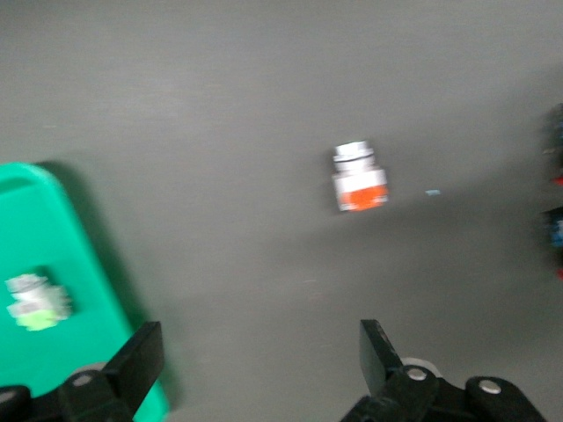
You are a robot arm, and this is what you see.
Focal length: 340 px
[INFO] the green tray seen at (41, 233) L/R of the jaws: left
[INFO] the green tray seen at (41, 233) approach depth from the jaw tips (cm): 20
